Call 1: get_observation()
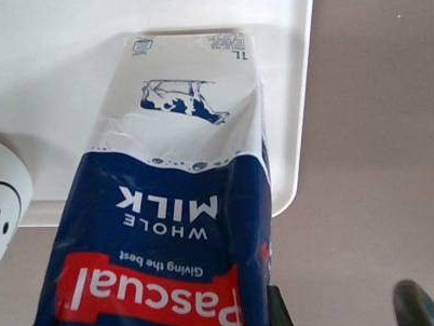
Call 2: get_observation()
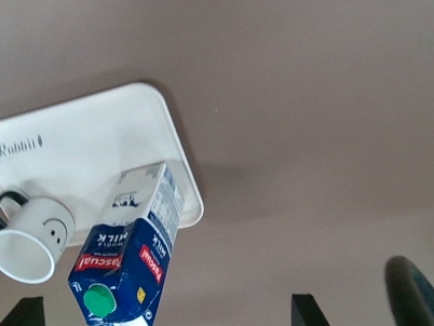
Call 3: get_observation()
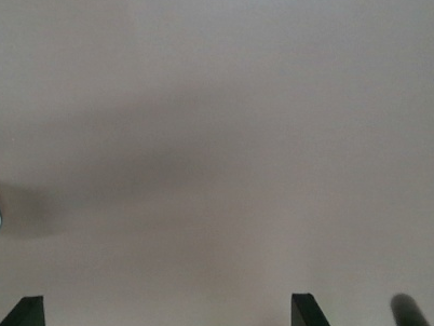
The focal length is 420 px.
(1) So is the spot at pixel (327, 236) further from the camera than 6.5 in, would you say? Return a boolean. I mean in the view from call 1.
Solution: true
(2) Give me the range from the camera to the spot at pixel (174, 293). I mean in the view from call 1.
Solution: I'd estimate 5.0 in.
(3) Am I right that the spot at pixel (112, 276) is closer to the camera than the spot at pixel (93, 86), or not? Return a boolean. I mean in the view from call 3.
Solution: false
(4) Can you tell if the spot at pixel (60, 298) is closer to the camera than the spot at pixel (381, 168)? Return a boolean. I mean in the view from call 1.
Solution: true
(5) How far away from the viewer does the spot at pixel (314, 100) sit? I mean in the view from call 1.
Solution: About 11.3 in.
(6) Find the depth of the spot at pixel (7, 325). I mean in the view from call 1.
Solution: Somewhere near 18.2 in.
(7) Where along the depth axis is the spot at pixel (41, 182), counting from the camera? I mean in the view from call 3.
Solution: Close to 26.0 in.
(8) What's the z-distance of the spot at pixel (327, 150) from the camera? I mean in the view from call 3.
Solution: Around 25.2 in.
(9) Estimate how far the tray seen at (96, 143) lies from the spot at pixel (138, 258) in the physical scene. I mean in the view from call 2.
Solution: 7.6 in
